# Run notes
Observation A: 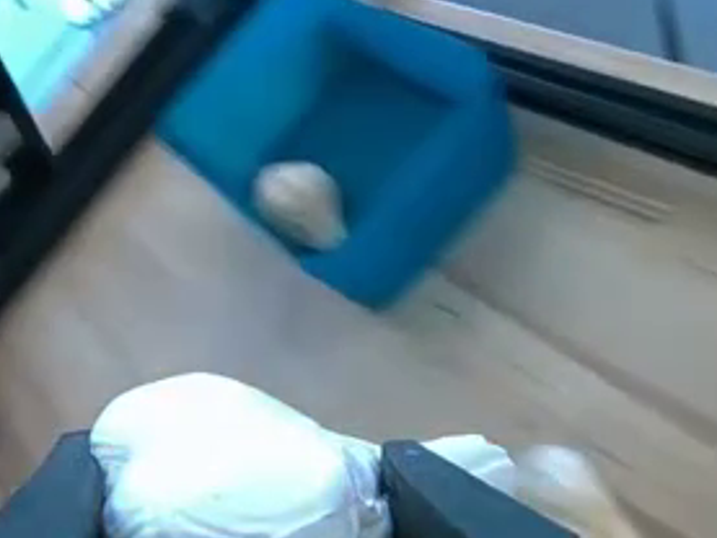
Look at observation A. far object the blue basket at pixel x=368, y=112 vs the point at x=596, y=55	The blue basket at pixel x=368, y=112
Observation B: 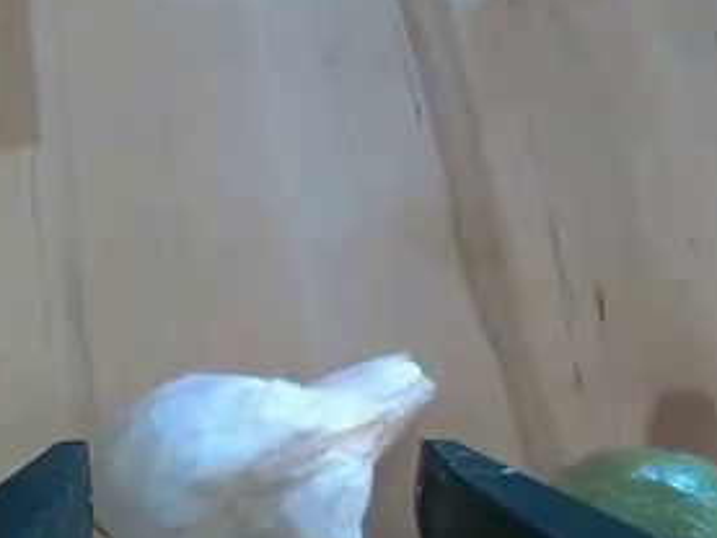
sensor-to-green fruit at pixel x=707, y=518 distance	5 inches
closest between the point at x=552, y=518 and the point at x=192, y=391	The point at x=552, y=518
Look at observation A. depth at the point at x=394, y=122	20 inches
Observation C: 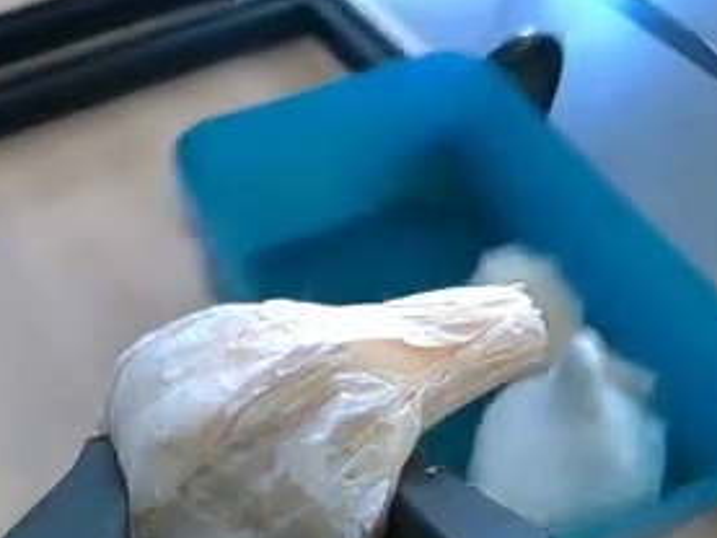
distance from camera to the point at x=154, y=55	16 inches
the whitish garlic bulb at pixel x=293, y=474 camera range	3 inches
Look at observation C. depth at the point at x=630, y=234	11 inches
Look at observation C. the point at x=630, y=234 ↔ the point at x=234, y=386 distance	9 inches
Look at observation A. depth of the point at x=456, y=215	17 inches
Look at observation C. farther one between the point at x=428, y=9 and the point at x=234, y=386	The point at x=428, y=9
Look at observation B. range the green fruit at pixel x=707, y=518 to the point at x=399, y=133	4 inches
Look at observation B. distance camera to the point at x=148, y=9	7 inches
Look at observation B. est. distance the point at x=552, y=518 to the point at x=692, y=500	2 inches
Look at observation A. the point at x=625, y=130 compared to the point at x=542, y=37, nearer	The point at x=625, y=130
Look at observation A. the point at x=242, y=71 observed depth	20 inches
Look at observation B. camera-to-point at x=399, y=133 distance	7 inches
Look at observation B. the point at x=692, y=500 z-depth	5 inches
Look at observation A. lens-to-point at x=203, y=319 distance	20 inches
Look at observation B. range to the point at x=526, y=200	7 inches
